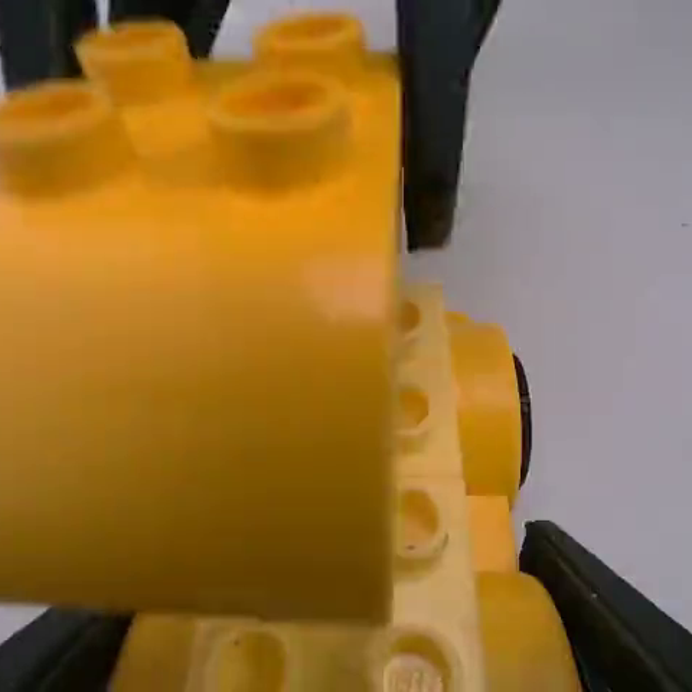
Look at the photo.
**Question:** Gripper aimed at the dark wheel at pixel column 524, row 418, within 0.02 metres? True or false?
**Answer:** False.

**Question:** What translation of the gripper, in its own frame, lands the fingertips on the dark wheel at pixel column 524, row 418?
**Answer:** Right: 0.029 metres, then up: 0.021 metres, then forward: 0.010 metres.

